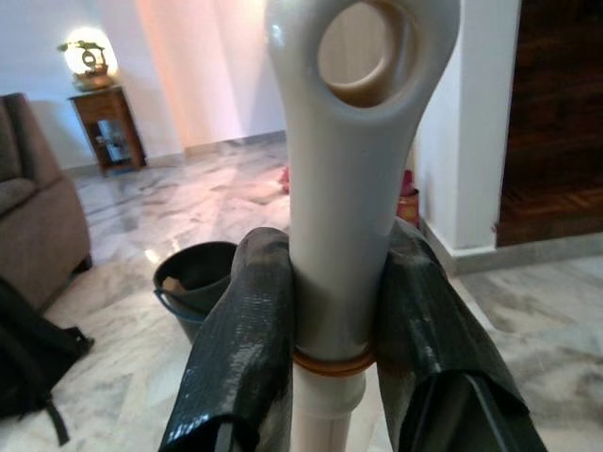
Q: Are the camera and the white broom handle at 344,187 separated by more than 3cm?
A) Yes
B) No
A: A
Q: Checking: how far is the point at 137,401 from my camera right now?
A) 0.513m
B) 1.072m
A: B
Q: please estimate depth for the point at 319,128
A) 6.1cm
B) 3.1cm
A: A
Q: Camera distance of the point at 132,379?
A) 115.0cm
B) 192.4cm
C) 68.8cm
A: A
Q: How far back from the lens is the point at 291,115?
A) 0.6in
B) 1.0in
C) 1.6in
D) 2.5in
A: D
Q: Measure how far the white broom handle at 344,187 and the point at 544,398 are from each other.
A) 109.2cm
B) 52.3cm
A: A
